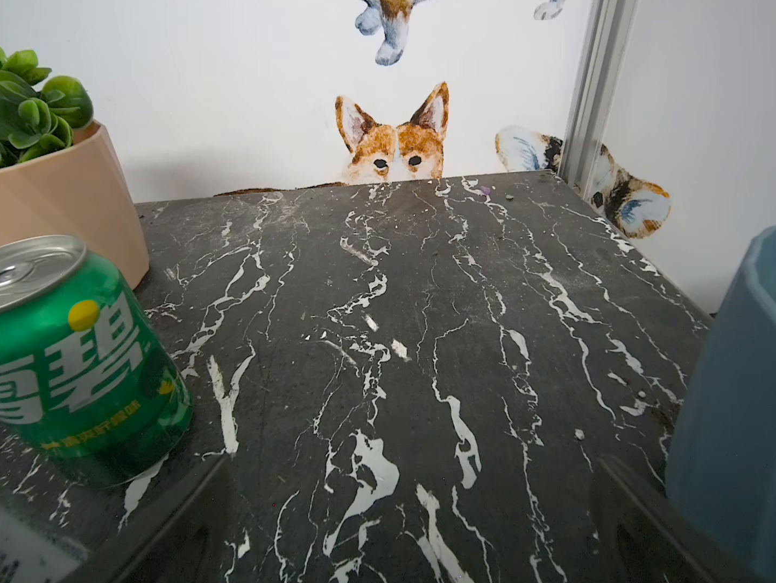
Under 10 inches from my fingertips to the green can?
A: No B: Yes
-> B
